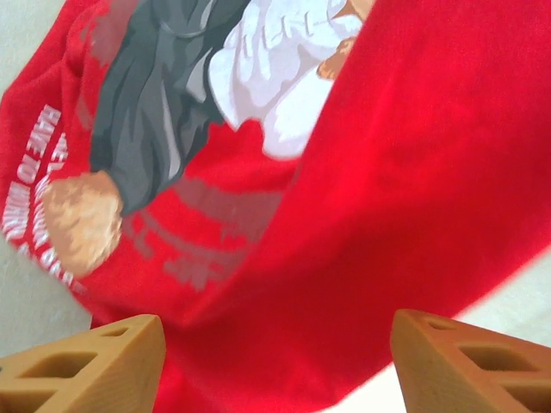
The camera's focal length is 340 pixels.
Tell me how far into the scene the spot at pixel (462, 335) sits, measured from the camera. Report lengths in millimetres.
74 millimetres
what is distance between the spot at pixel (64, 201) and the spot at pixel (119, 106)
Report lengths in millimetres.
57 millimetres
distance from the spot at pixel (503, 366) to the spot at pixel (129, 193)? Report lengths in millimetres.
160 millimetres
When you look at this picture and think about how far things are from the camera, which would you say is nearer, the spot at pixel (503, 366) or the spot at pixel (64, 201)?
the spot at pixel (503, 366)
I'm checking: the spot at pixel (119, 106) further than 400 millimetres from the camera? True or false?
false
